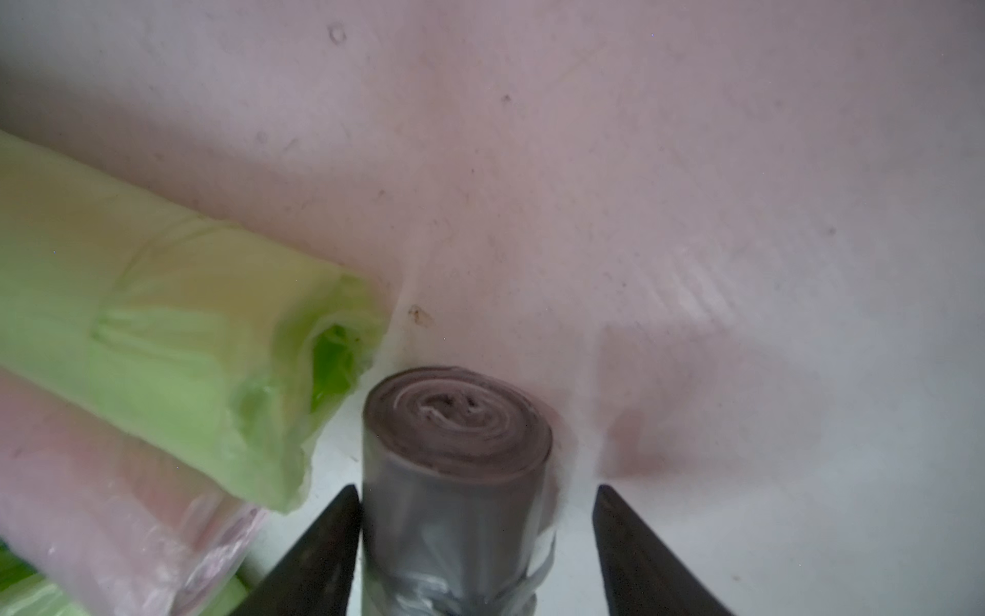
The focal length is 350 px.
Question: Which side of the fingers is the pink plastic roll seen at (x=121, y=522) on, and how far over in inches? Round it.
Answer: 4 inches left

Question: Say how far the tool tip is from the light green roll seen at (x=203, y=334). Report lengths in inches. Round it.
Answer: roughly 3 inches

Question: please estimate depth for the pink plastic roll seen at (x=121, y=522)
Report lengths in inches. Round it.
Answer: roughly 4 inches

